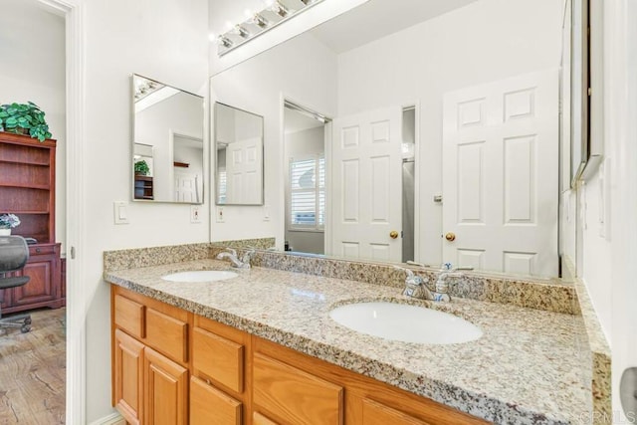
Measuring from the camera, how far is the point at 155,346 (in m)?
1.33

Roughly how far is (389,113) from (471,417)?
110cm

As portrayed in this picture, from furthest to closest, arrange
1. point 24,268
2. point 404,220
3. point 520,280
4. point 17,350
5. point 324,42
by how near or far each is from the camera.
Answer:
1. point 24,268
2. point 17,350
3. point 324,42
4. point 404,220
5. point 520,280

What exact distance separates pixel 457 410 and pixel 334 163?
3.68ft

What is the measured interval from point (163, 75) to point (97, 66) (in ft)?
1.15

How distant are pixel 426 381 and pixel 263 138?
1.62 metres

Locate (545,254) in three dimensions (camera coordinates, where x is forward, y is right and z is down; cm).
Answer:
(105, 74, 14)

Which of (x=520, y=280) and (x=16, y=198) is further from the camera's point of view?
(x=16, y=198)

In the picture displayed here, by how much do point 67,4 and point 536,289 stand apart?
2.28 meters

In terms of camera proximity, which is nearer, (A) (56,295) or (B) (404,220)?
(B) (404,220)

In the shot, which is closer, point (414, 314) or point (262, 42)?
point (414, 314)

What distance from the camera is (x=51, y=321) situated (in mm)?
3334

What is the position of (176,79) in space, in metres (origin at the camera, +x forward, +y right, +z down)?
(1.96, -0.86, -0.81)

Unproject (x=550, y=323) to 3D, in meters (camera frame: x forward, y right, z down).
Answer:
(0.87, 0.62, 0.30)

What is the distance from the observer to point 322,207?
5.14 ft

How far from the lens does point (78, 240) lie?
1.57m

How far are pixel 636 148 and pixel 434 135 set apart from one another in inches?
38.8

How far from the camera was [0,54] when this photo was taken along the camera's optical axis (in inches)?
131

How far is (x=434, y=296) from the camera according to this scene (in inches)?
42.9

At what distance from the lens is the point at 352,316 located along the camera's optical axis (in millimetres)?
1060

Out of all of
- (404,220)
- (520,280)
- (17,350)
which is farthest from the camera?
(17,350)

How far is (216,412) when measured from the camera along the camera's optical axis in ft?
3.39

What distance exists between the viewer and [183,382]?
117cm
